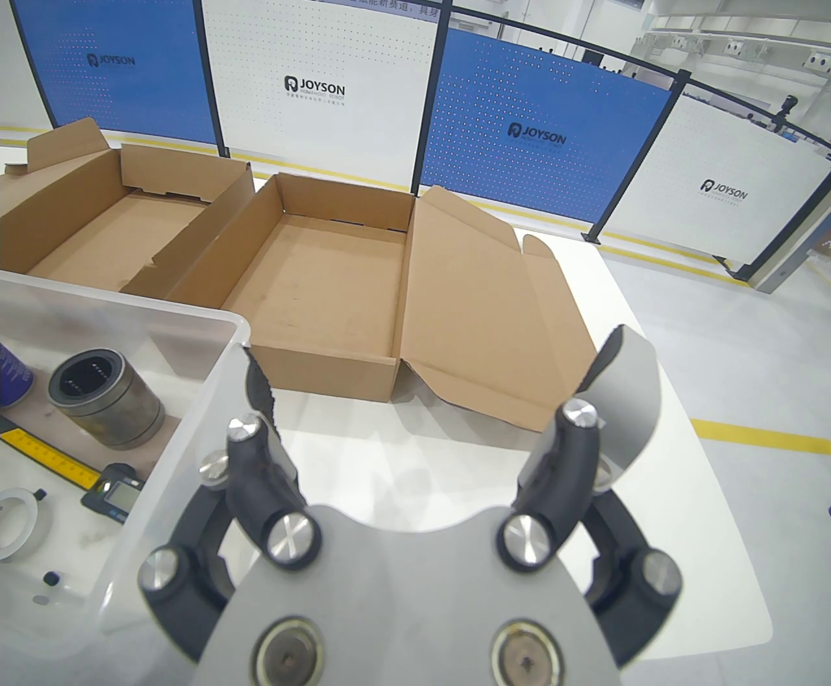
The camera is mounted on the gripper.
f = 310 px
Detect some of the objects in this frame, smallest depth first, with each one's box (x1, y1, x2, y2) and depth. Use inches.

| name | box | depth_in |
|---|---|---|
| small black plastic part | [582, 490, 680, 667] | 2.1 |
| metal cylindrical bearing | [48, 348, 165, 450] | 7.8 |
| open brown cardboard box | [145, 174, 595, 431] | 16.0 |
| white partition panel | [203, 0, 436, 189] | 76.9 |
| blue partition panel | [421, 29, 669, 222] | 78.3 |
| white partition panel | [607, 97, 831, 263] | 79.3 |

